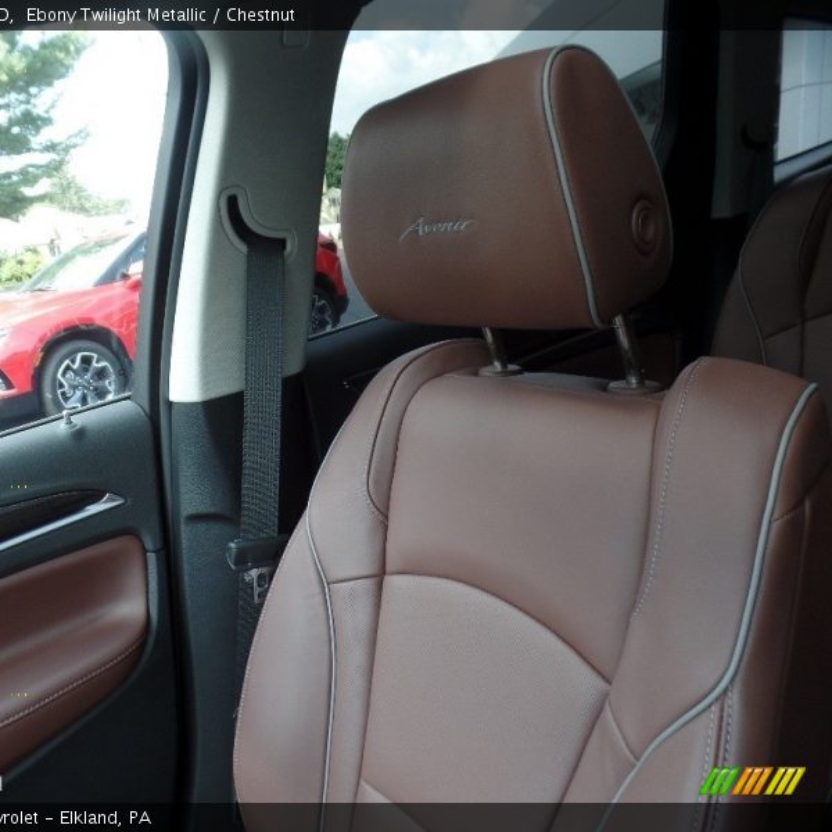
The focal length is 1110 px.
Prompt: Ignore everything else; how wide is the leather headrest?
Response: The leather headrest: about 0.262 m.

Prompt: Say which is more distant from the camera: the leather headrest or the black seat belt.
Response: The more distant is the black seat belt.

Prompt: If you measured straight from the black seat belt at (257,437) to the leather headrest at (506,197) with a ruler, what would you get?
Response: It comes to 0.431 m.

